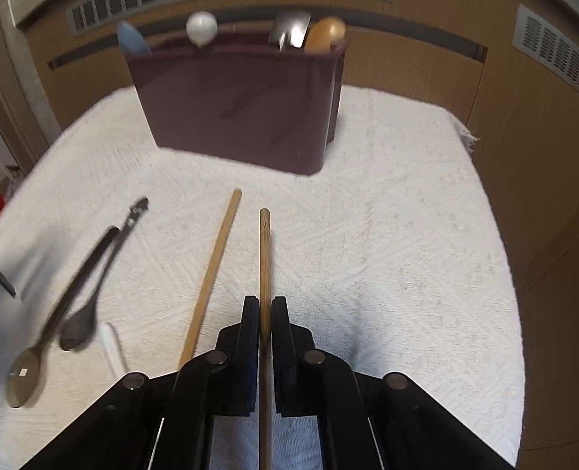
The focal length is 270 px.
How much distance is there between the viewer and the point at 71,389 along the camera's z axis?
10.5cm

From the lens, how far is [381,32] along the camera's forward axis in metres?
0.280

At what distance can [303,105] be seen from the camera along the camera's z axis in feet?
0.551

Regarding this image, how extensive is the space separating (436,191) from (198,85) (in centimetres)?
21.7

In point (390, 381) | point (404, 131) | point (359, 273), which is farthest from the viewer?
point (404, 131)

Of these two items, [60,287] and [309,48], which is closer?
[60,287]

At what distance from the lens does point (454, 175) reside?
0.751 feet

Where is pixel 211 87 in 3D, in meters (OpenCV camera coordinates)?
(-0.057, -0.111, 0.174)

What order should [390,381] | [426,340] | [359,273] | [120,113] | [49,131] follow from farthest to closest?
[49,131], [120,113], [359,273], [426,340], [390,381]

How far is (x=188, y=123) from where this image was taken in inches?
8.31

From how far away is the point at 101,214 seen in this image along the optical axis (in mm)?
192

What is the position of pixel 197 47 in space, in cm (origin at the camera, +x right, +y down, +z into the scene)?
(-6.3, -13.5, 15.0)

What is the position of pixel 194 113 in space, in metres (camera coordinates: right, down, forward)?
(-0.079, -0.103, 0.200)

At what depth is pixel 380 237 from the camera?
18.2cm

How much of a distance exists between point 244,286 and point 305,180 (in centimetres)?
10.2

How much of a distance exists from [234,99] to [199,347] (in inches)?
6.67

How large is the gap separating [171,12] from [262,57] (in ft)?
1.062

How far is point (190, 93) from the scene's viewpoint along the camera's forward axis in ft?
0.602

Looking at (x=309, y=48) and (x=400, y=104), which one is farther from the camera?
(x=400, y=104)

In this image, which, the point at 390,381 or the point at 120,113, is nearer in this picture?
the point at 390,381

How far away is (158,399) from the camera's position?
0.061 meters

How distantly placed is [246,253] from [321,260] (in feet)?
0.158

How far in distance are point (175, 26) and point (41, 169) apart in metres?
0.308
